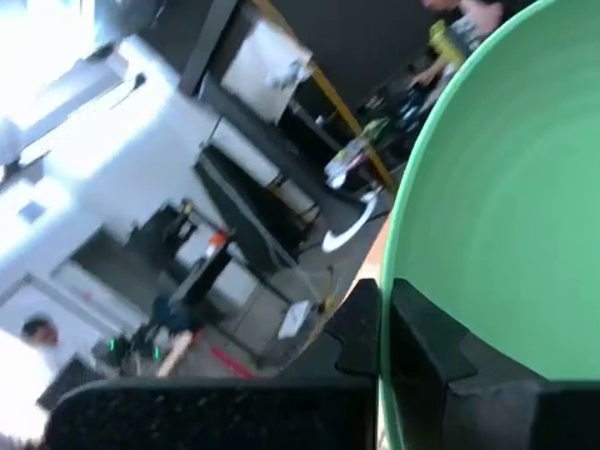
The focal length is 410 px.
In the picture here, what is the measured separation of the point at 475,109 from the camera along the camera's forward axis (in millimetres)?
117

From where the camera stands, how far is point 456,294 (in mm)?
124

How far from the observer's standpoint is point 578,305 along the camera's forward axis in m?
0.130

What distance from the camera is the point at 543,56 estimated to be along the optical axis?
0.120 meters

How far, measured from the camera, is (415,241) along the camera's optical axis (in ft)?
0.381

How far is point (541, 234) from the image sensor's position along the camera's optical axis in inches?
5.15

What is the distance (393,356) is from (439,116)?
0.064 m

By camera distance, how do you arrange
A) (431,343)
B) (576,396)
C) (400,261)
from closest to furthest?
(576,396)
(431,343)
(400,261)

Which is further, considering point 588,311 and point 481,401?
point 588,311

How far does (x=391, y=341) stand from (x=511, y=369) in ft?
0.102

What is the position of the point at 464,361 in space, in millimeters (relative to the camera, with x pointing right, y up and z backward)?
(25, -21, -60)

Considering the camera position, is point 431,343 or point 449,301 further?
point 449,301

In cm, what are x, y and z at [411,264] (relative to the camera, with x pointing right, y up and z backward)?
(3.3, -1.2, -11.6)

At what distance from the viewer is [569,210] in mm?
131

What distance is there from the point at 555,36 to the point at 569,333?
0.097m

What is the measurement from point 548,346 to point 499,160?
65 millimetres

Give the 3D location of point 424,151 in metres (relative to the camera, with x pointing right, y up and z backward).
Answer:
(0.034, 0.020, -0.107)

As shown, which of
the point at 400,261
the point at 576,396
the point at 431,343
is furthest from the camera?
the point at 400,261

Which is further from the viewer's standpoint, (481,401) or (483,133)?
(483,133)

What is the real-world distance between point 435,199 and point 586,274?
0.212ft

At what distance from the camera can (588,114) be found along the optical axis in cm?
13.1

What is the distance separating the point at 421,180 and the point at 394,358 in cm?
5.1

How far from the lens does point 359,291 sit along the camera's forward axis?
92 mm
